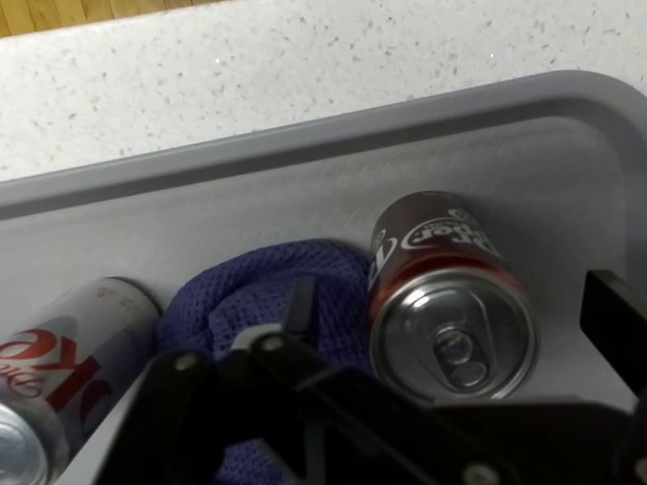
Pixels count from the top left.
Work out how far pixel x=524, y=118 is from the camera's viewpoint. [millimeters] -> Approximately 227 millimeters.
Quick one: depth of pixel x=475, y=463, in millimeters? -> About 69 millimeters from the camera.
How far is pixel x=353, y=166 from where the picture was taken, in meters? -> Somewhere near 0.245 meters.
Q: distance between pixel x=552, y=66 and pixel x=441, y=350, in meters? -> Looks like 0.153 meters.
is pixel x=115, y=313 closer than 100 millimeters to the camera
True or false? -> false
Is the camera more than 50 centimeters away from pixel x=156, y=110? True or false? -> false
